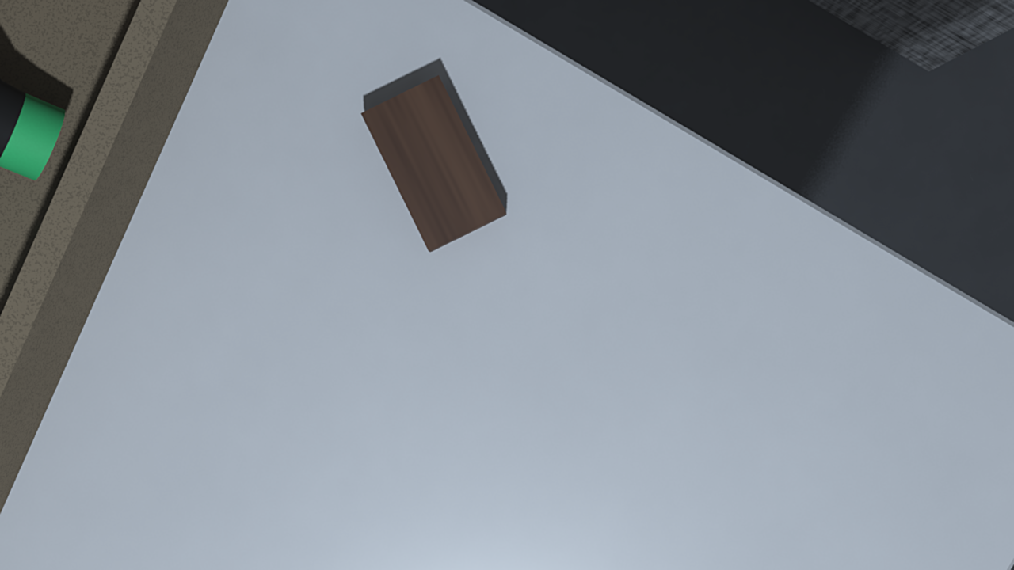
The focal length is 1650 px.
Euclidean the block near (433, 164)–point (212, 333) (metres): 0.11
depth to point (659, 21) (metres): 1.59
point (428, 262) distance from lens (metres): 0.66
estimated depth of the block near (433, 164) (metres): 0.64
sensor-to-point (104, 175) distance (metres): 0.59
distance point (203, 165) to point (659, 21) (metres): 0.99
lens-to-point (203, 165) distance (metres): 0.66
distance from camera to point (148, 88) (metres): 0.60
